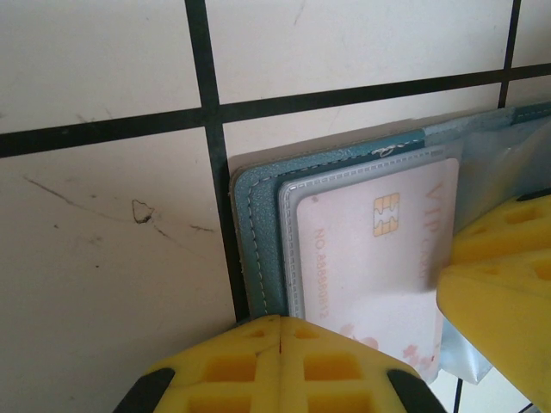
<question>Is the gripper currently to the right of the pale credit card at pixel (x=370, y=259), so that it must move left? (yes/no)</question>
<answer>No.</answer>
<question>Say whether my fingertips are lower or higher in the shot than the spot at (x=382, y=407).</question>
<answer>Higher.</answer>
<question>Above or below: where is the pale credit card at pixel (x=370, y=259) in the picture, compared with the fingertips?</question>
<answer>Above.</answer>
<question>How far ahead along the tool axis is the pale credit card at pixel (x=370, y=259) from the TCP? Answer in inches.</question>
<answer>Roughly 0.4 in.</answer>
